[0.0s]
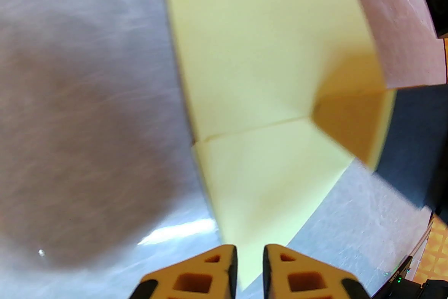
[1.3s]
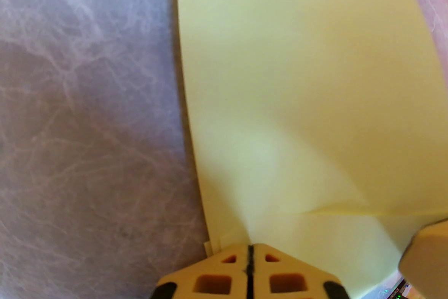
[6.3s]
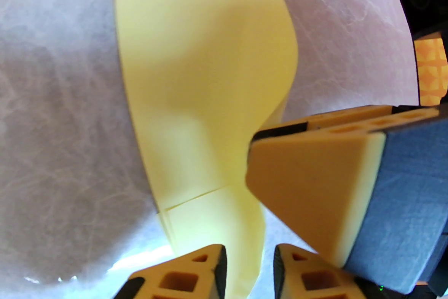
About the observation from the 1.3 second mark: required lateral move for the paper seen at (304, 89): Right
